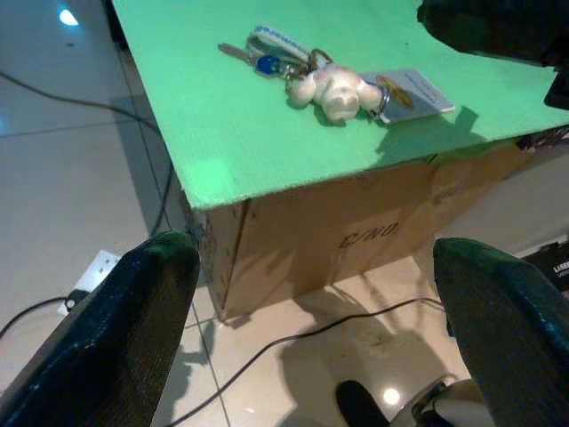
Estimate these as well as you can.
Question: Out of the white card at <411, 89> and the small white bear charm at <333, 89>, which is closer in?
Answer: The small white bear charm.

Question: Out of the surface at <398, 388> and the cardboard box at <356, 231>, which is closer in?
Answer: The cardboard box at <356, 231>.

Question: Out of the surface at <231, 259> and the surface at <72, 25>, which is closer in?
Answer: The surface at <231, 259>.

